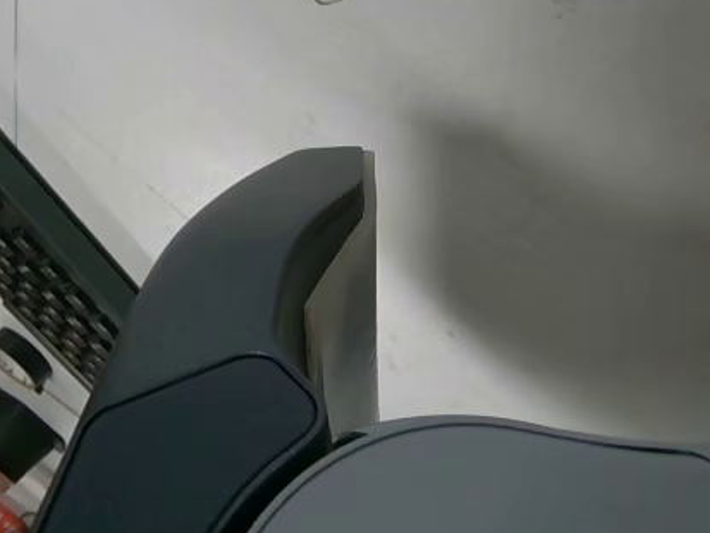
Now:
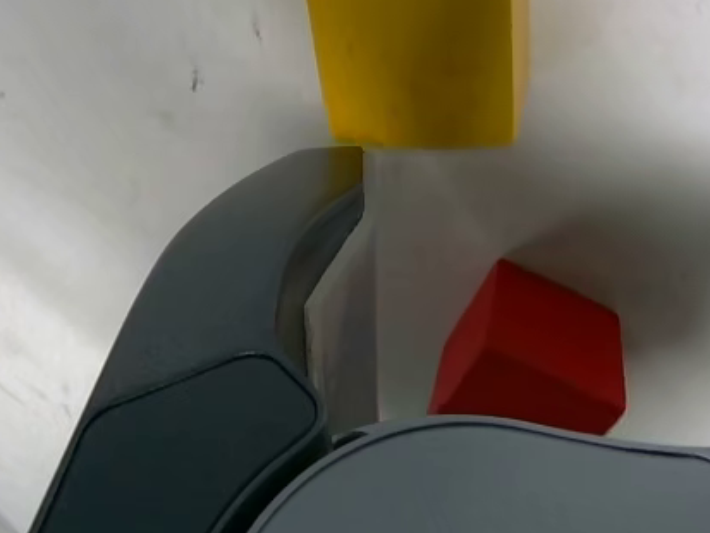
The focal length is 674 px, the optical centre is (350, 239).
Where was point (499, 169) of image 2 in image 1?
out of view
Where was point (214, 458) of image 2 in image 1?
on the gripper
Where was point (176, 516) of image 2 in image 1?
on the gripper
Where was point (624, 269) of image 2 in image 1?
out of view
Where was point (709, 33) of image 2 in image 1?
out of view
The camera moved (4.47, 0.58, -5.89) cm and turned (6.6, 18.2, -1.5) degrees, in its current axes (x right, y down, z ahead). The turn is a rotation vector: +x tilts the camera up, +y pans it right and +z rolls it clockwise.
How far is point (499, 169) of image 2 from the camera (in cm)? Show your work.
In image 1: out of view, so can't triangulate
Depth by eye ≈ 17.5 cm
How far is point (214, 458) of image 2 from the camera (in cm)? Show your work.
In image 1: it moves with the camera, so can't triangulate
Depth by eye ≈ 6.7 cm
